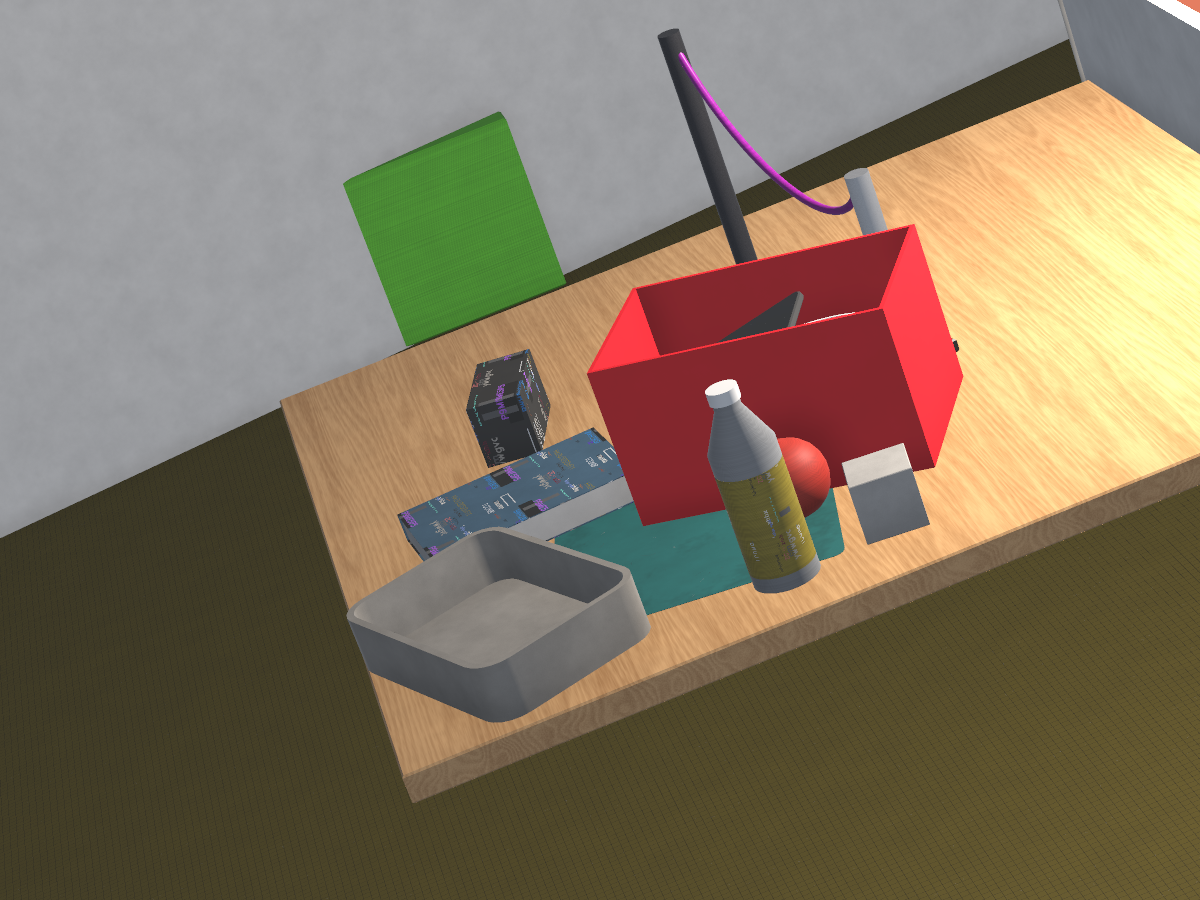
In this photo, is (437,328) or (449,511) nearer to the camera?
(449,511)

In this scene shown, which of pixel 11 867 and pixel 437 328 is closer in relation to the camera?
pixel 11 867

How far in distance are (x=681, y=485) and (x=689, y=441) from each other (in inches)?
1.95

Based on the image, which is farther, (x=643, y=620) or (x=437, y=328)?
(x=437, y=328)

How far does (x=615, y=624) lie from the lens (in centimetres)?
298.7

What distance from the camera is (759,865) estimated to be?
427.8 cm

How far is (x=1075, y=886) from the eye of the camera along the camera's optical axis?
3.985 m

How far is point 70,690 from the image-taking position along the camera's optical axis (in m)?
5.550

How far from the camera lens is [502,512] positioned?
3.300 m

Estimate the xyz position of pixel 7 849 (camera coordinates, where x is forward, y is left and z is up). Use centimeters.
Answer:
(507.5, 91.0, -61.4)

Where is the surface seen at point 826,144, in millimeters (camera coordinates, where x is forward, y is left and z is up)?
(6745, -462, 624)

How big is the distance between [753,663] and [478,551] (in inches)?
14.77

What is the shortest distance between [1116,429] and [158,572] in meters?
3.105

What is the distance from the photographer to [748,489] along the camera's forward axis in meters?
2.958

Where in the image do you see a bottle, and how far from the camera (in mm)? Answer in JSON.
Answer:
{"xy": [758, 495], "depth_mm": 2960}

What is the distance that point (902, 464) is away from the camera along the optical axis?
301.2 cm

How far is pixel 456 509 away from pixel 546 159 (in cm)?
325.0

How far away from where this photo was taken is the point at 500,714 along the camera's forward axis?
9.672 ft

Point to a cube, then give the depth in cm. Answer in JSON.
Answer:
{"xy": [885, 493], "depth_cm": 300.9}
